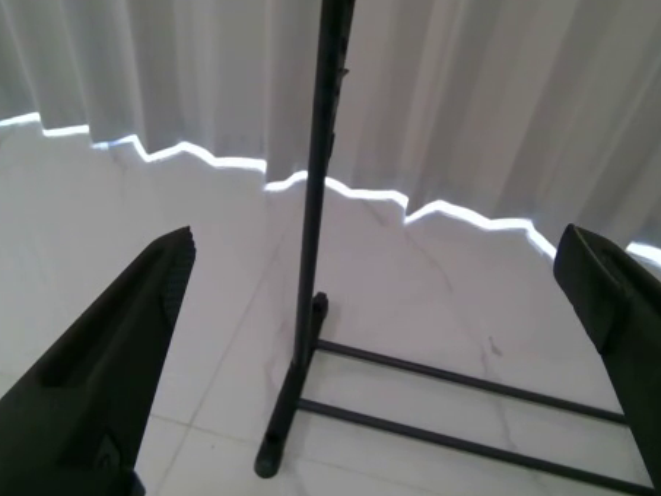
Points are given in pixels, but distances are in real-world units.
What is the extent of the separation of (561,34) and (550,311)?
2.120 feet

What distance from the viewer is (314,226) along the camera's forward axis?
642 millimetres

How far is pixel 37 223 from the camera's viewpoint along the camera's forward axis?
45.35 inches

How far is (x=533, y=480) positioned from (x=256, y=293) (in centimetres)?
66.0

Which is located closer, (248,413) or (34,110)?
(248,413)

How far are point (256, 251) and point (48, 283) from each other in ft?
1.499

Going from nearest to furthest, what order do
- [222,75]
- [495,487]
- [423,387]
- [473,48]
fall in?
[495,487] → [423,387] → [473,48] → [222,75]

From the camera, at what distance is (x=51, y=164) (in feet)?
4.408

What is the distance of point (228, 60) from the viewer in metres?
1.297

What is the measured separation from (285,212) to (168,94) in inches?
19.62

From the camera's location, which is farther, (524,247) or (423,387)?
(524,247)

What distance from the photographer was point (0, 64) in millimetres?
1358

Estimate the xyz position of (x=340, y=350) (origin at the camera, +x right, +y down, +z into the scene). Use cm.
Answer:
(2.3, 21.1, 96.6)

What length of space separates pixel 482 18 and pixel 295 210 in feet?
2.161

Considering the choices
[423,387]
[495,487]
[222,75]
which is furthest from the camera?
[222,75]

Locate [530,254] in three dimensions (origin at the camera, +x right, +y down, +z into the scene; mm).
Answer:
(560, 18, 1308)

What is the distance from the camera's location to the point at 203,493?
0.741 m

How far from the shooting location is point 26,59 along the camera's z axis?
133.2 cm

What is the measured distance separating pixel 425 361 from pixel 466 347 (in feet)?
0.345

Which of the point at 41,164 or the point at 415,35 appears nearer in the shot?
the point at 415,35

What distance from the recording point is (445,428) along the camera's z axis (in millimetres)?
874

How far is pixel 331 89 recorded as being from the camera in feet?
1.762

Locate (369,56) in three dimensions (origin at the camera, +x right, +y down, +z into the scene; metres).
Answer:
(0.102, -0.490, 1.206)
